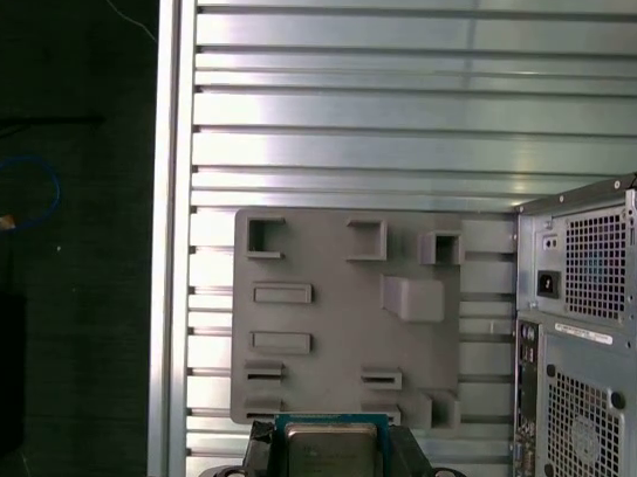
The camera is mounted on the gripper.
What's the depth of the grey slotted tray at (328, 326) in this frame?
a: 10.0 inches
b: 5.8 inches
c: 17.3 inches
c
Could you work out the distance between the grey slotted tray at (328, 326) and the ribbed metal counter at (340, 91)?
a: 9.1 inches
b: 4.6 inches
a
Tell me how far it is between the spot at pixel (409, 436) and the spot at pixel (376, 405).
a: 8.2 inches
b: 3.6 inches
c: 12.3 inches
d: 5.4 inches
c
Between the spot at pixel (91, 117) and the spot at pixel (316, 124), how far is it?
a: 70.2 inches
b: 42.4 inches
b
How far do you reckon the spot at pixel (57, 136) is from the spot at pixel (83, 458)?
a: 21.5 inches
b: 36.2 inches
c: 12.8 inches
b
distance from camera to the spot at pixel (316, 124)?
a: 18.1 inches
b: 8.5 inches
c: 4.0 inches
a
